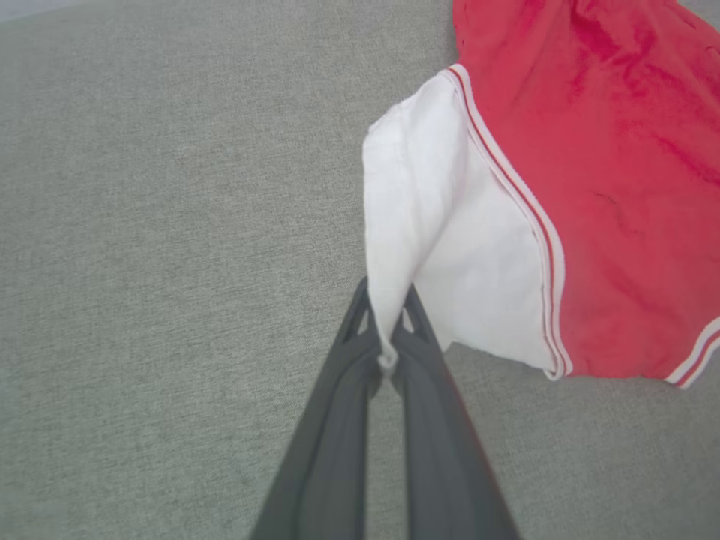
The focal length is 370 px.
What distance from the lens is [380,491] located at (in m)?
0.170

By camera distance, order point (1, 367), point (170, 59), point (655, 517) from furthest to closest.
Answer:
1. point (170, 59)
2. point (1, 367)
3. point (655, 517)

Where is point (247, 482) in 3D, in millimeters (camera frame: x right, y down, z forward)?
(-51, 97, 174)

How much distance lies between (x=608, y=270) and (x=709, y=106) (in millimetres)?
151

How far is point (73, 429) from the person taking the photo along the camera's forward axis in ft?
0.605

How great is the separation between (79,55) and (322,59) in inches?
7.28

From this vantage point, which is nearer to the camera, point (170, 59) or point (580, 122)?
point (580, 122)

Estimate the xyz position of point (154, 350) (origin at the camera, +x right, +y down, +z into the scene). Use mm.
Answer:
(-102, 40, 193)

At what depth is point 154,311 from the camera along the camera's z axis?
0.199m

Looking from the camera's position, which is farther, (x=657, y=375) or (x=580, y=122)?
(x=580, y=122)

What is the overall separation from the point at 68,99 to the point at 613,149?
0.365 m

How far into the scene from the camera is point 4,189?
0.772 feet

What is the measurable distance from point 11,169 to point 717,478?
0.445 meters

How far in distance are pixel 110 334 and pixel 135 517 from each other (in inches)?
3.38

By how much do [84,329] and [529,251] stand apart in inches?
9.19

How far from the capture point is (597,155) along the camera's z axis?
0.697 feet

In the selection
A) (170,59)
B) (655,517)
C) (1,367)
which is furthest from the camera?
(170,59)

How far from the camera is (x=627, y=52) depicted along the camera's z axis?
234 millimetres

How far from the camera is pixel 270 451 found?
0.177 m

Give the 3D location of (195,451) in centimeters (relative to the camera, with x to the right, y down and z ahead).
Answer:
(-7.6, 8.4, 17.8)

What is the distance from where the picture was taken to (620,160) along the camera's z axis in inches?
8.33

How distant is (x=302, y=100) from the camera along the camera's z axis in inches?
9.55
